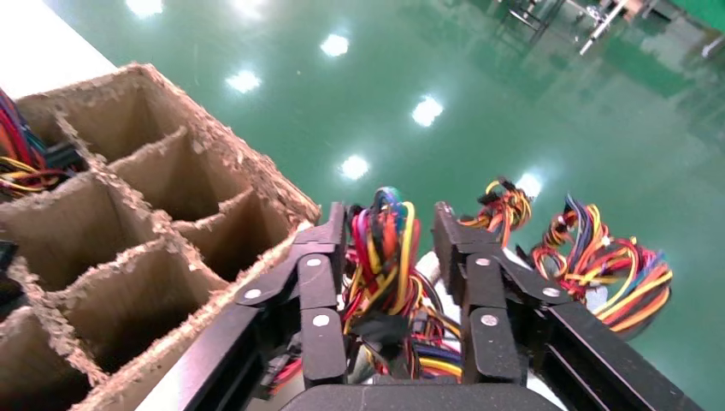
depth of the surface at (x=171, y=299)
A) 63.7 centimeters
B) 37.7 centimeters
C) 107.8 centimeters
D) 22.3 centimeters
B)
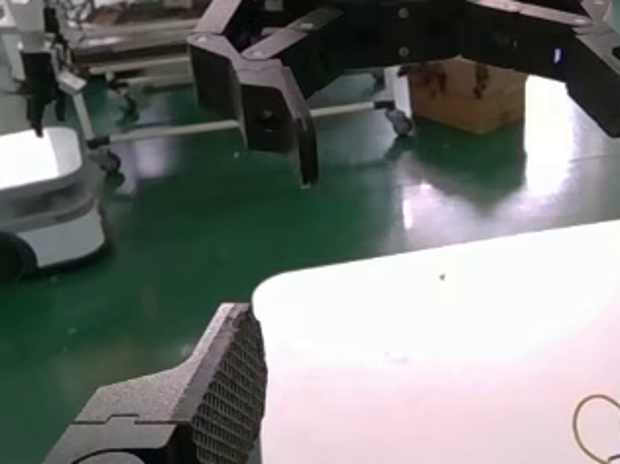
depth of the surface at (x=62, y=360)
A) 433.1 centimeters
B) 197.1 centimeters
B)
